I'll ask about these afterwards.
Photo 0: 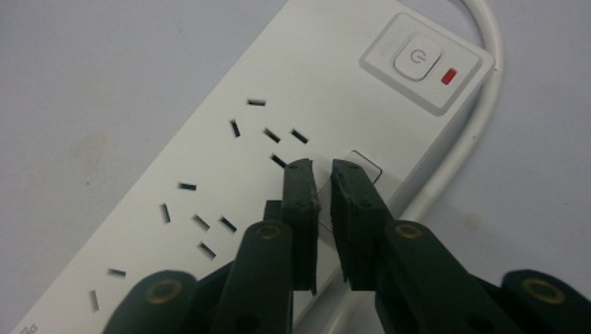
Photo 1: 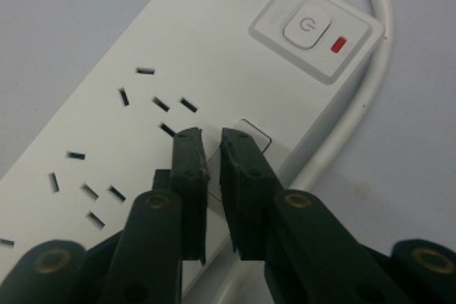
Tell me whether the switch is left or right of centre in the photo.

right

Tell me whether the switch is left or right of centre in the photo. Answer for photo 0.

right

